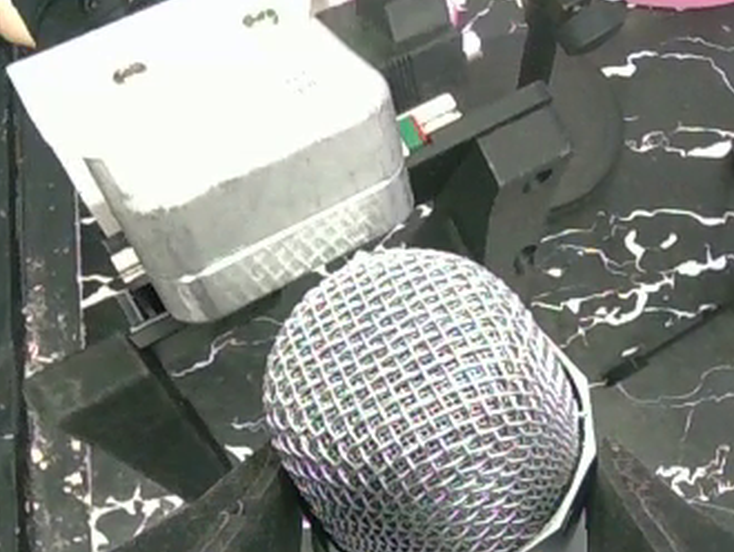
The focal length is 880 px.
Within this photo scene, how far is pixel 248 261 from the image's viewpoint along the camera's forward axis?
0.13m

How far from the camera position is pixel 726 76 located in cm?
51.3

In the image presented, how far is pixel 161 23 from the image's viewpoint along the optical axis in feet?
0.43

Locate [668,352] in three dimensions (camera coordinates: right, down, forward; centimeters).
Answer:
(16.4, 4.2, 46.2)

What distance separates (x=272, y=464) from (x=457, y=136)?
0.09 m

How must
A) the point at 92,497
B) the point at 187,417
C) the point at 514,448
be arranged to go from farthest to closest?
the point at 92,497 → the point at 187,417 → the point at 514,448

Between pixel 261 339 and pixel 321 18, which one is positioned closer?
pixel 321 18

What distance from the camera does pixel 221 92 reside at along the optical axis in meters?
0.12

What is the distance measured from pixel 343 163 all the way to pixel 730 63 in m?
0.46

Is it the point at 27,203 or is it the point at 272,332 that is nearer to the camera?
the point at 272,332

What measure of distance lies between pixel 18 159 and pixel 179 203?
1.471 ft

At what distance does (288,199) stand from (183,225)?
15 mm

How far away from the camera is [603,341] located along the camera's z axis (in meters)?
0.47

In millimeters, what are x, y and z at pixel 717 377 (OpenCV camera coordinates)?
(190, 55, 456)

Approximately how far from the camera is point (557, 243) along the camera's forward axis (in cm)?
48.4

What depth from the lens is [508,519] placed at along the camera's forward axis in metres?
0.12

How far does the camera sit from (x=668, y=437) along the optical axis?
447mm

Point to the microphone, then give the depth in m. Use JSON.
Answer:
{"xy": [428, 415], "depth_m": 0.114}
